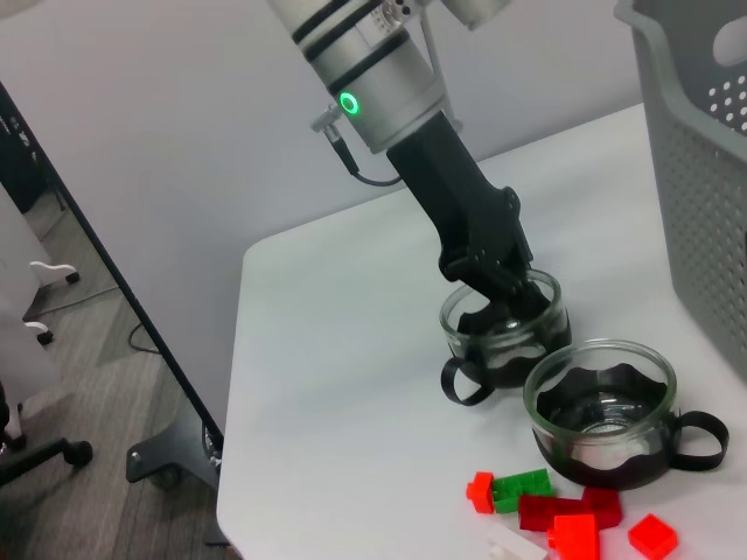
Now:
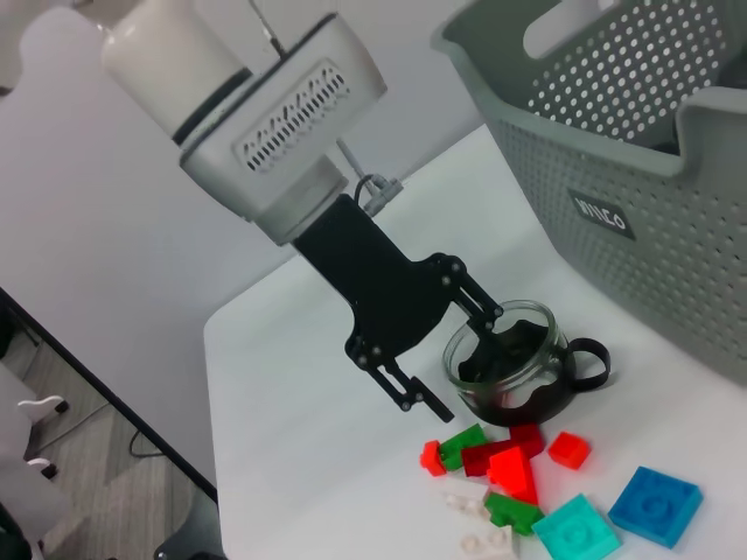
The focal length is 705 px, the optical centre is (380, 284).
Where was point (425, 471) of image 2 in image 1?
[469, 503]
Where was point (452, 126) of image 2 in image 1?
[568, 110]
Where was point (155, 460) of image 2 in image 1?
[151, 356]
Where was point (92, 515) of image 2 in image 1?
[77, 392]
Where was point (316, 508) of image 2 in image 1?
[332, 501]
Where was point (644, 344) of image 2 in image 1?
out of view
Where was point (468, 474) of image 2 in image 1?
[523, 526]
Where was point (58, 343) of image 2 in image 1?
[90, 228]
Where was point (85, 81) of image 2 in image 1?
out of view
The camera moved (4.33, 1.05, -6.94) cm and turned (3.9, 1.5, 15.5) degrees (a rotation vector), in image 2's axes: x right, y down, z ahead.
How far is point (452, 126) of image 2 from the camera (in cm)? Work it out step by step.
In image 1: (568, 110)
Lens distortion: small
Without the rotation = (568, 110) rotated by (-3.9, -1.5, -15.5) degrees = (500, 120)
Parallax in x = 500 - 452 = 48 px
Pixels from centre = 500 - 380 = 120 px
Depth = (focal length · move right - pixels from centre · move ahead) / parallax = (705 · 4.33 - 120 · (-6.94)) / 48 = (3052.65 - (-832.8)) / 48 = 3885.45 / 48 = 80.9 cm
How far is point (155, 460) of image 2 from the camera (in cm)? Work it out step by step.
In image 1: (151, 356)
Lens distortion: small
Without the rotation = (151, 356) rotated by (-3.9, -1.5, -15.5) degrees = (162, 468)
Parallax in y = 468 - 460 = 8 px, too small to triangulate
Depth ≈ 220.4 cm
